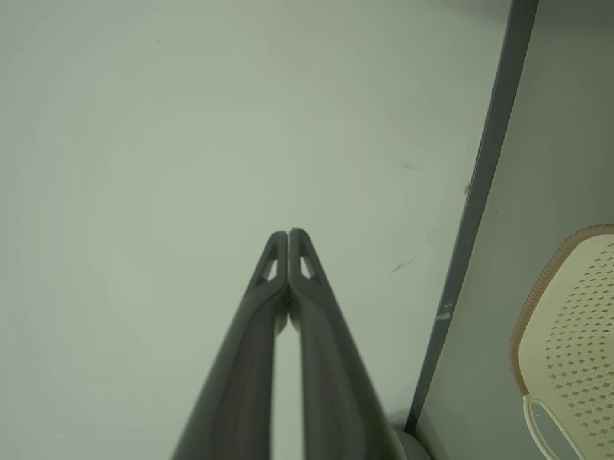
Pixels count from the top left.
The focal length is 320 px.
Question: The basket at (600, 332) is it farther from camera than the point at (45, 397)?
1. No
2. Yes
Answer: 1

